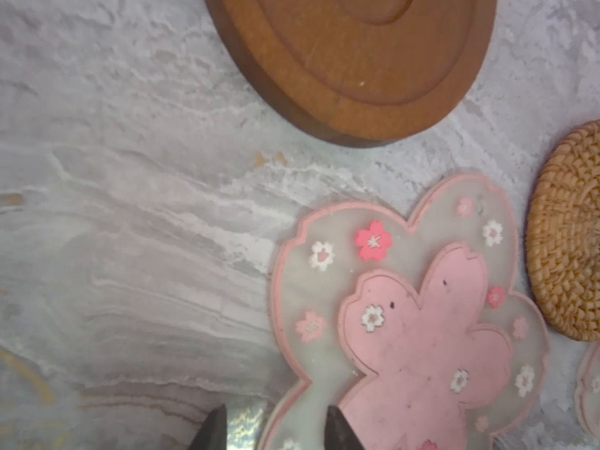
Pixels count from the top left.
the rattan coaster near (596,203) horizontal side vs hand = right
gap fingertips the brown disc coaster near (364,65) = 11.1 cm
vertical aim offset for the rattan coaster near (596,203), gripper frame = 4.1 cm up
